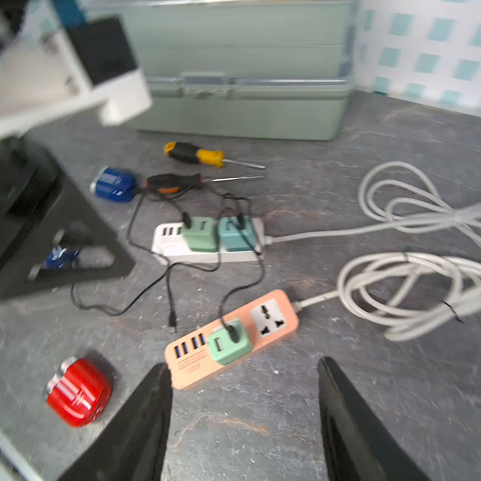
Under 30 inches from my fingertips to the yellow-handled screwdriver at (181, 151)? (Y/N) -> Y
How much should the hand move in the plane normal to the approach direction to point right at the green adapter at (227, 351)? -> 0.6 inches to the left, 5.1 inches down
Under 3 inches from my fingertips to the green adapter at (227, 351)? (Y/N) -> N
